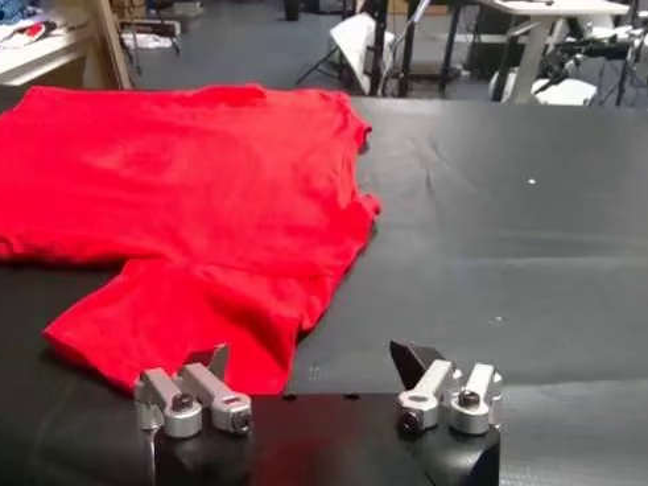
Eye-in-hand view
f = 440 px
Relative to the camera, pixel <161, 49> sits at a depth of 4070 mm.
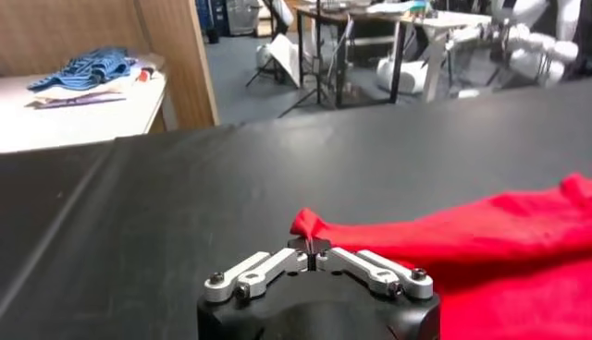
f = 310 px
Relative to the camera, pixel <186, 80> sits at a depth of 1002 mm.
